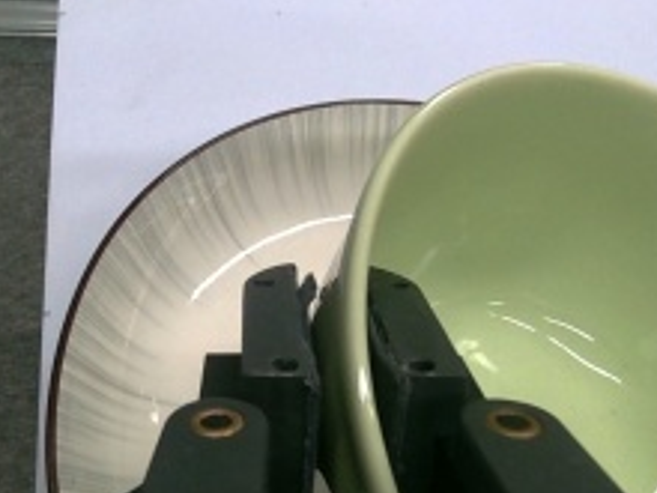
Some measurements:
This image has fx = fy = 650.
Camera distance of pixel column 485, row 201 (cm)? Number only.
13.1
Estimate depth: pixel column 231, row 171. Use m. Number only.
0.172
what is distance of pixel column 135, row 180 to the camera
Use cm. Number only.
19.4
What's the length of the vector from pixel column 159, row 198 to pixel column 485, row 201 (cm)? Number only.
7.5
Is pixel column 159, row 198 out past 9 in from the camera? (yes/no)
No
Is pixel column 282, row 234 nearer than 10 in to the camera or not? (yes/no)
Yes
